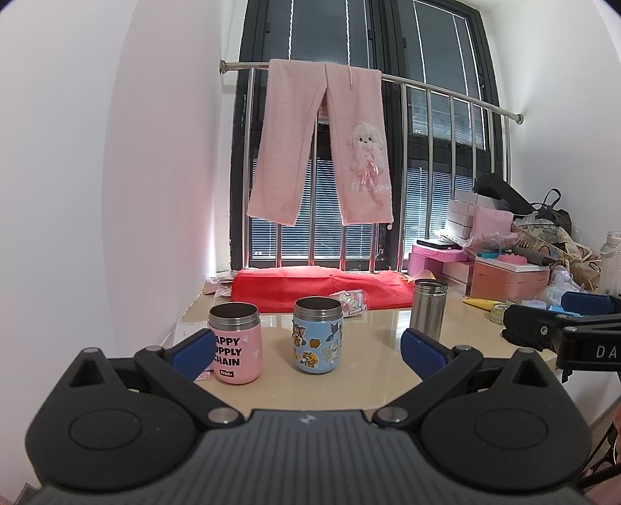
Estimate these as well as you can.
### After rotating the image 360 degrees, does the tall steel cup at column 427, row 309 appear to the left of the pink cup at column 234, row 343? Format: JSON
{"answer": "no"}

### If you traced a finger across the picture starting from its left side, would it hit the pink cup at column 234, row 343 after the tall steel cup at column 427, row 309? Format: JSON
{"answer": "no"}

